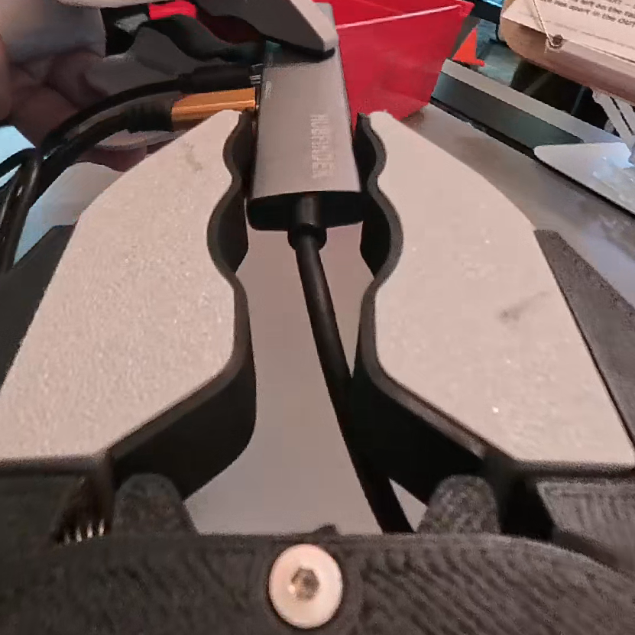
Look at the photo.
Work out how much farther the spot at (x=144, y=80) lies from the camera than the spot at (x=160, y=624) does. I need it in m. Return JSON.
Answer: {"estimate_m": 0.134}
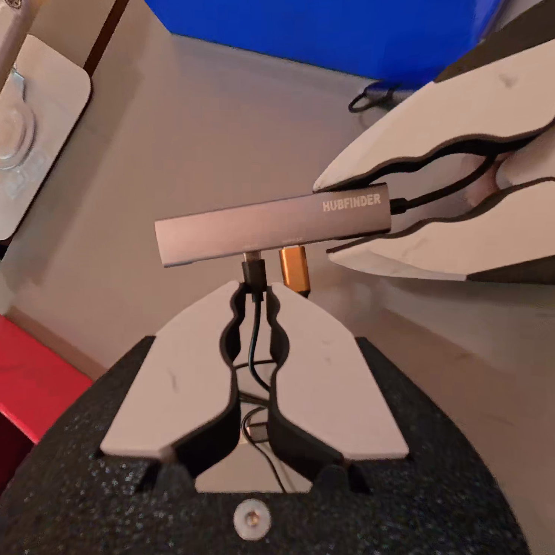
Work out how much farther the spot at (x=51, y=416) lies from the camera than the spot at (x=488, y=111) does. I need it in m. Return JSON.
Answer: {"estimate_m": 0.079}
